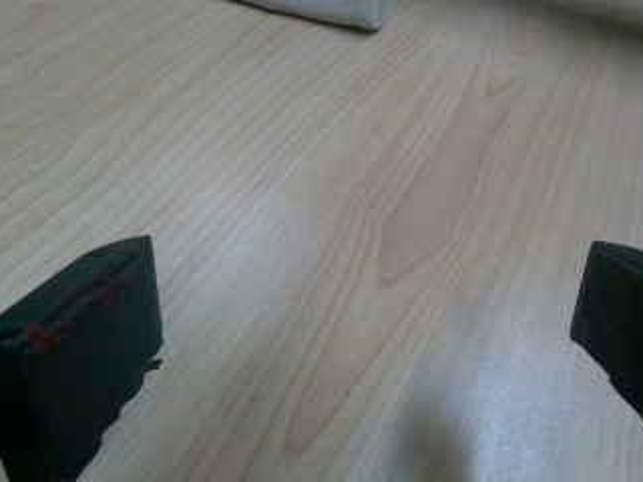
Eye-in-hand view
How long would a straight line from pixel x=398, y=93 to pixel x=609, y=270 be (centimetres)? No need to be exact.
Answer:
15
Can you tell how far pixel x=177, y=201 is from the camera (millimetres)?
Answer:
156
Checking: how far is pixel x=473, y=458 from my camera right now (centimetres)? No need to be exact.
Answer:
11
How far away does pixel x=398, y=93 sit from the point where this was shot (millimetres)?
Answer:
208
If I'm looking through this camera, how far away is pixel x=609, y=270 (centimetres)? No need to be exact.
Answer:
8
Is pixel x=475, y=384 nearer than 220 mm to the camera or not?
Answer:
Yes
